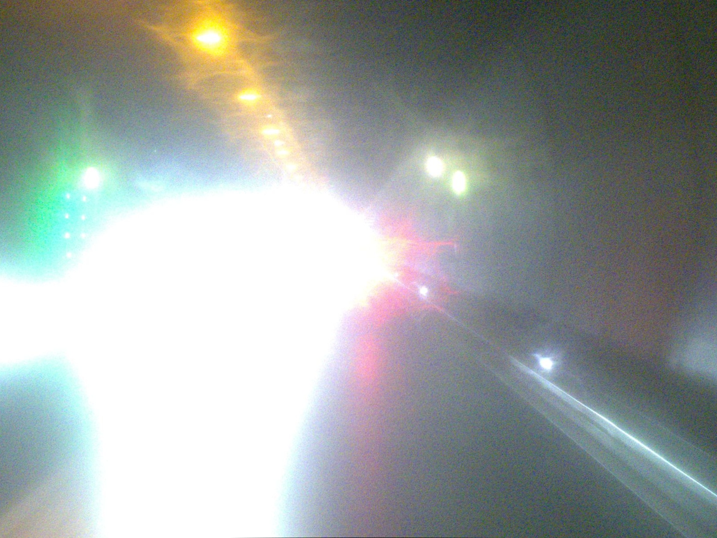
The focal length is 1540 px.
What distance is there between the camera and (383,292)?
26.0 m

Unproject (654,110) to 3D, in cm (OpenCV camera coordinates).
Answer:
(338, -180, 1749)

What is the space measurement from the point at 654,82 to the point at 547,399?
485 centimetres

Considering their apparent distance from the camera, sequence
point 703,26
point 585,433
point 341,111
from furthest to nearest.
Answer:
1. point 341,111
2. point 703,26
3. point 585,433

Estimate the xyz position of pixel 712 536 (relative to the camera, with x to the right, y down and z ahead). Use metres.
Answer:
(1.81, 1.36, 7.87)

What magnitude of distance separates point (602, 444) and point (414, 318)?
14.7 m

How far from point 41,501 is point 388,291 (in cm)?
1740

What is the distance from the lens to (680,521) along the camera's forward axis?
26.9 feet

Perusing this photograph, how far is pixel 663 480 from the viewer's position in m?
9.20

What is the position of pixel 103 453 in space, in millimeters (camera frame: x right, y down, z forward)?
(-1772, 1270, 10657)

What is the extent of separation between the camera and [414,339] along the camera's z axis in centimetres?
2607

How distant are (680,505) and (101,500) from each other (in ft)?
10.9

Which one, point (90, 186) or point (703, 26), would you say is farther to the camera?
point (90, 186)

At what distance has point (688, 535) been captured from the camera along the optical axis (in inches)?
312

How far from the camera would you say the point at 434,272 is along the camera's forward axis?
1024 inches

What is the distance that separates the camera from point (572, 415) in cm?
1297

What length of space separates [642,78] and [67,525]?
1152cm

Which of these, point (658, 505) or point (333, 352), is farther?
point (333, 352)

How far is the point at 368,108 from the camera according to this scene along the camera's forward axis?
43.9 m

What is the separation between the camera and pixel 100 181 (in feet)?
133

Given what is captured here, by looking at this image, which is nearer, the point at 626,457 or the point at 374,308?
the point at 626,457

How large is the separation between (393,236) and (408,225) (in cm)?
33

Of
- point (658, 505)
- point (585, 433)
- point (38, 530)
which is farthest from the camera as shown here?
point (585, 433)
